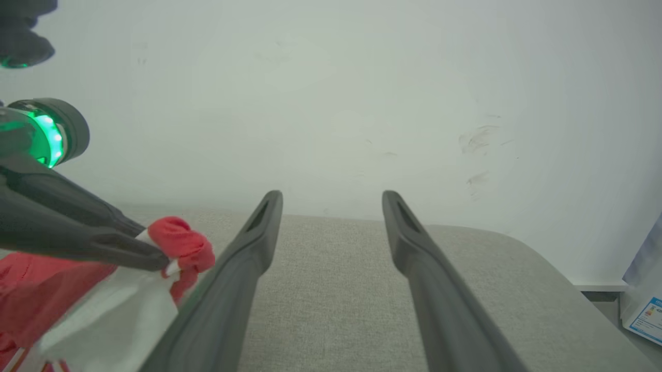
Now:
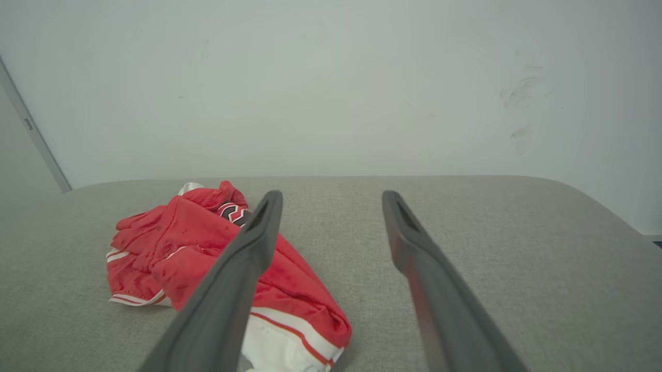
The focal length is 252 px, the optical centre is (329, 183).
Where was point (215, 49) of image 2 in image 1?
[153, 53]
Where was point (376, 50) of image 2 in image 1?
[336, 79]
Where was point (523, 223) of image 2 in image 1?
[480, 300]
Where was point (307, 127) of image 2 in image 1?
[255, 152]
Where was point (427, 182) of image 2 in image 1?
[380, 234]
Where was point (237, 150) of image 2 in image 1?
[172, 170]
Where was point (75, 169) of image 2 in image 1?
out of view
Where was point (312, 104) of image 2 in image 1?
[263, 128]
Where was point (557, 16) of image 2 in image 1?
[518, 69]
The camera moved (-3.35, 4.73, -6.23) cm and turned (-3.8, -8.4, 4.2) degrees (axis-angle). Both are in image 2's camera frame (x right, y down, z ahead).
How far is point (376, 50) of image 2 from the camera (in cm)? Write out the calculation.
In image 1: (336, 79)
Lens distortion: small
With the camera's turn undone = (336, 79) rotated by (3.8, 8.4, -4.2) degrees = (365, 56)
Disparity in x = 365 - 376 = -11 px
Pixels from centre = 365 - 329 = 36 px
Depth = (focal length * move right - pixels from centre * move ahead) / disparity = (252 * (-3.35) - 36 * (-6.23)) / (-11) = (-844.2 - (-224.28)) / (-11) = -619.92 / (-11) = 56.4 cm
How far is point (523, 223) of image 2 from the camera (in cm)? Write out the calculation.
In image 1: (480, 300)
Lens distortion: small
With the camera's turn undone = (480, 300) rotated by (3.8, 8.4, -4.2) degrees = (539, 278)
Disparity in y = 278 - 223 = 55 px
Pixels from centre = 278 - 183 = 95 px
Depth = (focal length * move down - pixels from centre * move ahead) / disparity = (252 * 4.73 - 95 * (-6.23)) / 55 = (1191.96 - (-591.85)) / 55 = 1783.81 / 55 = 32.4 cm
